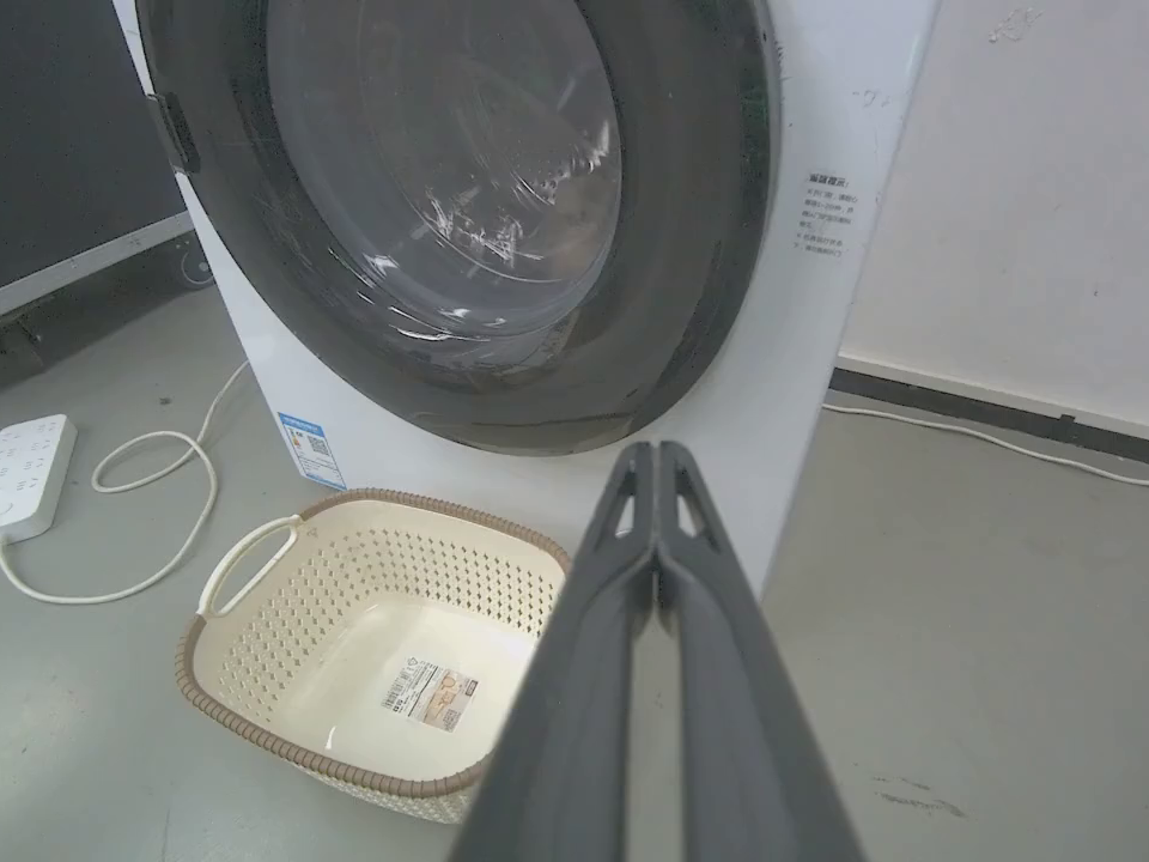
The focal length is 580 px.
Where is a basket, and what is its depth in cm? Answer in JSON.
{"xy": [359, 656], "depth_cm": 60.8}
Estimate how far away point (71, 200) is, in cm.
92.2
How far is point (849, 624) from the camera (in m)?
0.671
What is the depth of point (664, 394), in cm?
40.9
